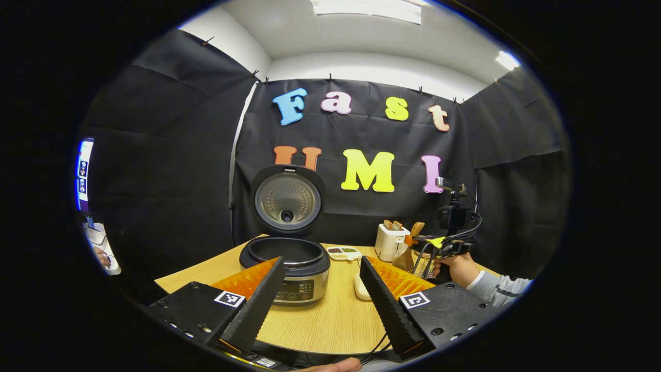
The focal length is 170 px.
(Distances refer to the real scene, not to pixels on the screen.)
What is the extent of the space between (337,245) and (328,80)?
1316mm

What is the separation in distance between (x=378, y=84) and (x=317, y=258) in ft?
4.365

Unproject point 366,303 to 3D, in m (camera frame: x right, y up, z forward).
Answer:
(0.103, -0.360, 0.340)

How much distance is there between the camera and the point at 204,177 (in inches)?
29.73

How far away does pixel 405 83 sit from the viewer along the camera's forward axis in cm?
100.2

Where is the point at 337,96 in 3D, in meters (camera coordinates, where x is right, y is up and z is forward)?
(0.057, 0.748, 1.020)

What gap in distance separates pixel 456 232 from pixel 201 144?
3.854 feet

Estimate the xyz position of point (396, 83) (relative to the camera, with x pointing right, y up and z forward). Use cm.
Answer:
(54.4, 96.0, 100.8)

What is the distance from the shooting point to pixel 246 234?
0.978 meters

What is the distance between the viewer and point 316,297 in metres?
0.306

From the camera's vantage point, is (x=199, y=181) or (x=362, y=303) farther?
(x=199, y=181)

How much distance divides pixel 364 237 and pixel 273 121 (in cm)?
107.0

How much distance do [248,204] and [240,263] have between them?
77.8 centimetres

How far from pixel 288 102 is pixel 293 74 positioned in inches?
15.44

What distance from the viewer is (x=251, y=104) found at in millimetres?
1001

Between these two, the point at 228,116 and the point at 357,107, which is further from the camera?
the point at 357,107

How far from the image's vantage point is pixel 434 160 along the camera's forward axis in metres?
0.925

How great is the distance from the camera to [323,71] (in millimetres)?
1055

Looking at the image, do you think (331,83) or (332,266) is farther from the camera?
(331,83)

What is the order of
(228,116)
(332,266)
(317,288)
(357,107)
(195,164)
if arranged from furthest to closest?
(357,107) → (228,116) → (195,164) → (332,266) → (317,288)

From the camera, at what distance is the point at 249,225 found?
979 millimetres

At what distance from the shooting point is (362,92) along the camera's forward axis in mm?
1009

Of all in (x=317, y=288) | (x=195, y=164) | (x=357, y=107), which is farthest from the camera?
(x=357, y=107)
